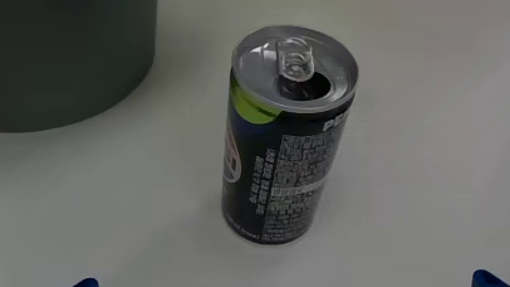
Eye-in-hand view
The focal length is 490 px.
(1) 4 in wide hole, the can at x=287, y=136 pass or not
Yes or no?
Solution: yes
(2) please estimate depth for the can at x=287, y=136
Solution: 7.7 in
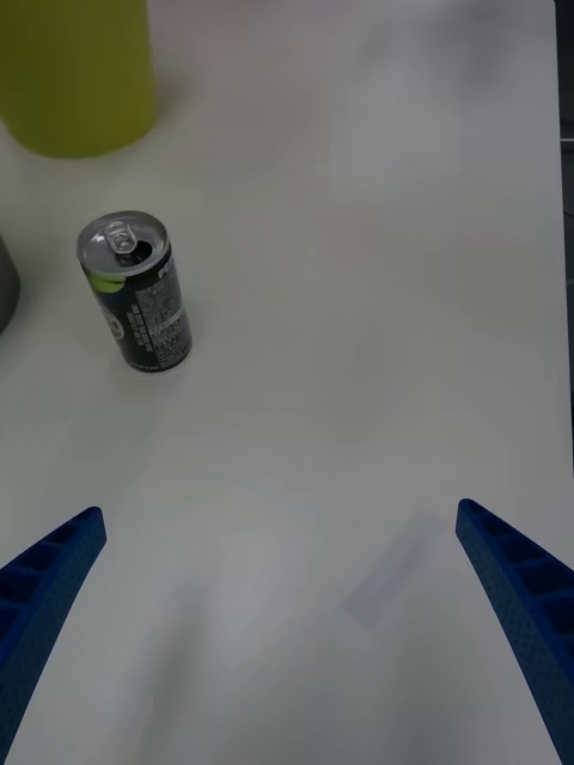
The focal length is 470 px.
(3) please estimate depth for the can at x=139, y=293
Solution: 10.5 in
